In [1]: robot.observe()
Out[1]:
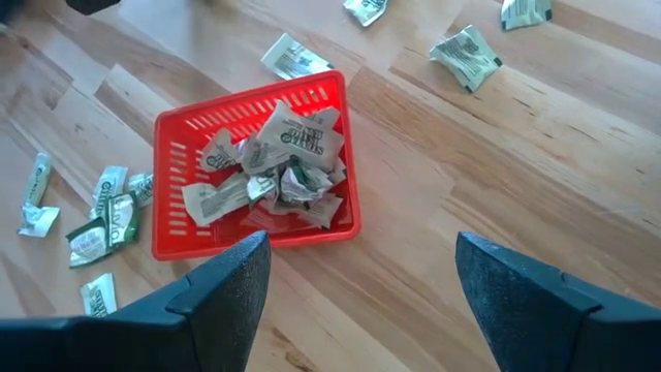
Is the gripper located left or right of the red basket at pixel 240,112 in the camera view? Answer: right
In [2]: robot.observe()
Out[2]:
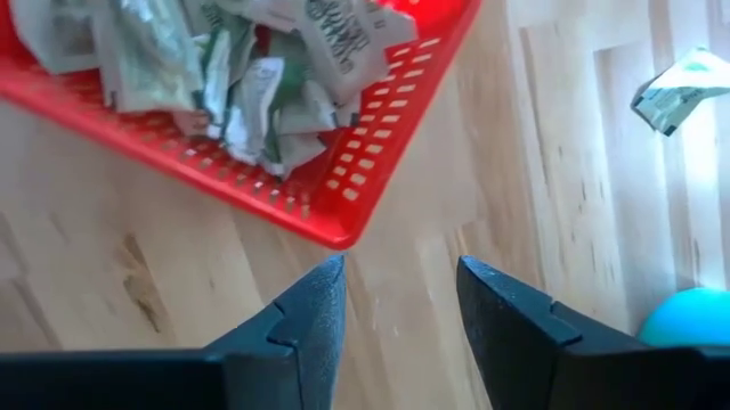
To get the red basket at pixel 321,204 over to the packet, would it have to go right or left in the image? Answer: right
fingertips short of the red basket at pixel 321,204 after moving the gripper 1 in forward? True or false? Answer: True
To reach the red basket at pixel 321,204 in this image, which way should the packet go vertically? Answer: down
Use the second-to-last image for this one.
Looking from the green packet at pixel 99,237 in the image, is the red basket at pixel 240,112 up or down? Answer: up
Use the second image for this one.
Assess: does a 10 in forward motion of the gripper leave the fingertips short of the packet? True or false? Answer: False
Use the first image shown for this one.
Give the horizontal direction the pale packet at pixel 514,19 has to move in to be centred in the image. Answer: left
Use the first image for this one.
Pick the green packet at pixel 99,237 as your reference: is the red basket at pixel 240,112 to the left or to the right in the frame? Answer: right
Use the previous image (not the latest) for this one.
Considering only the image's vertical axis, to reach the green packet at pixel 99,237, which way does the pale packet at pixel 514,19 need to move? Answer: down
